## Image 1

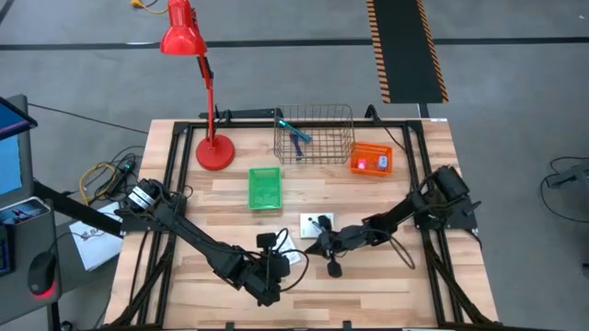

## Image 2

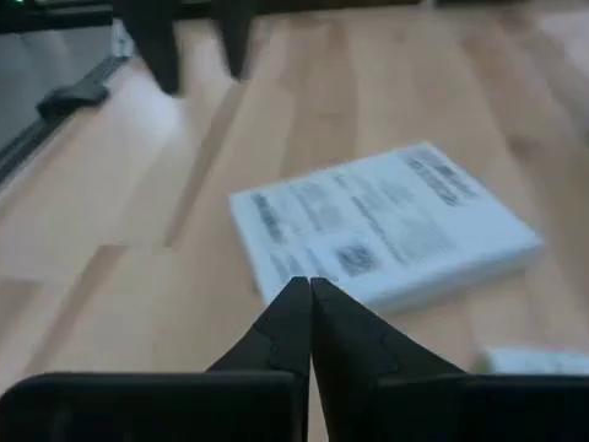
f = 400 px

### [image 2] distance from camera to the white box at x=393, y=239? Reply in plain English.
It's 0.177 m away.

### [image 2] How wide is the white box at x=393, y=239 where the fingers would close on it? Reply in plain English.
Probably around 0.119 m.

